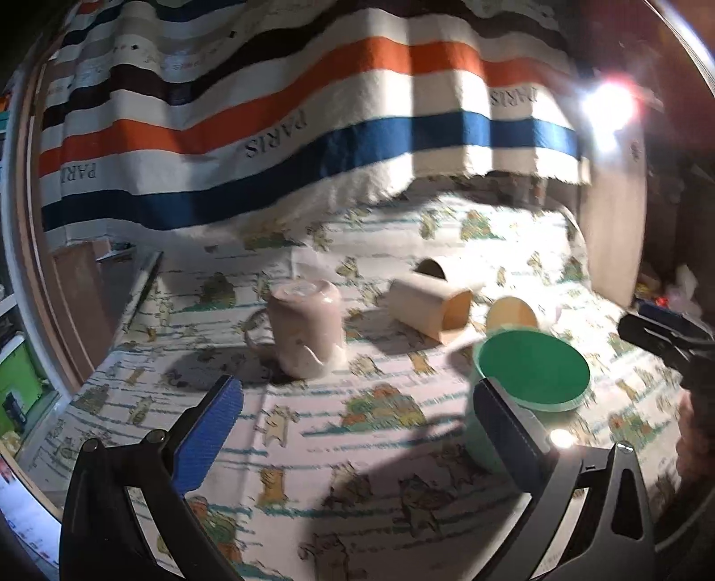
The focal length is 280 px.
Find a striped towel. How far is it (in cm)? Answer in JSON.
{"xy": [209, 122], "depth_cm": 34.8}
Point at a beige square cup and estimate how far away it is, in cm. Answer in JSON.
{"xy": [430, 305], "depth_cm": 32.4}
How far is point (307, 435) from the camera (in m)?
0.219
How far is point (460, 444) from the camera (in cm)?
19.6
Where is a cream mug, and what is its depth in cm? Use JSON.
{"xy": [304, 309], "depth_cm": 26.2}
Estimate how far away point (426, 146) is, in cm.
39.4
